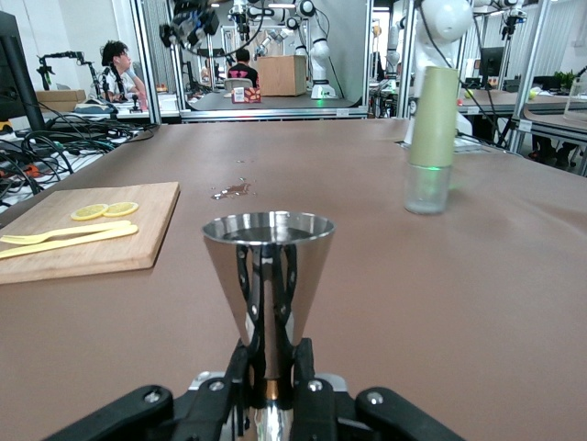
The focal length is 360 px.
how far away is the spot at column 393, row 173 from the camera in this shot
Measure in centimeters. Around 85.4 centimeters.
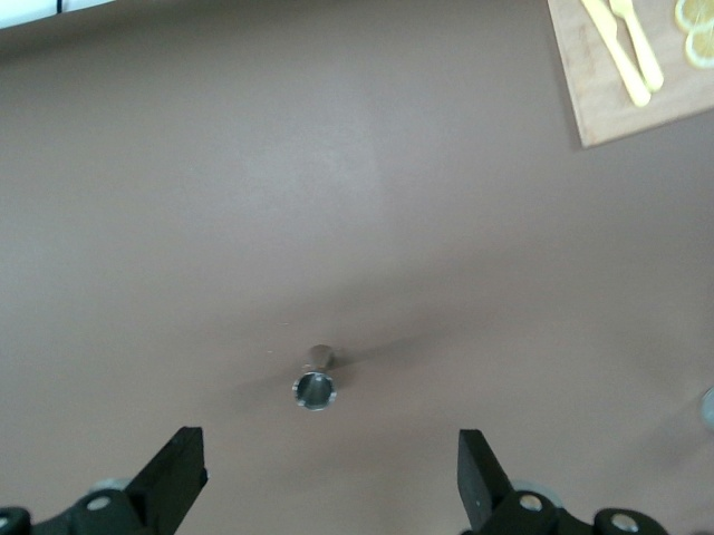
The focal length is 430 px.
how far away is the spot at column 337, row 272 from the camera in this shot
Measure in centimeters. Around 60.6 centimeters.
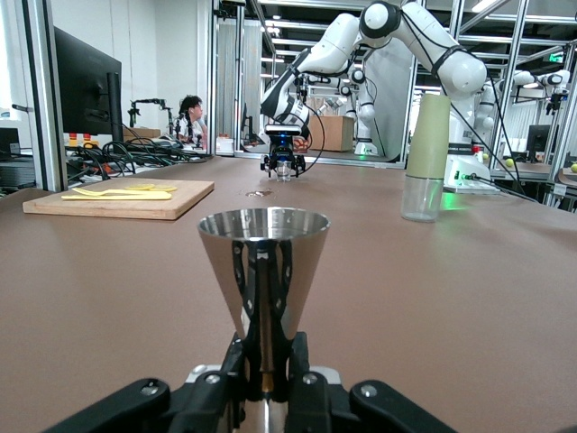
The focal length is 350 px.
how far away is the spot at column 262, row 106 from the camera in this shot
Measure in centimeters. Around 117.1 centimeters.
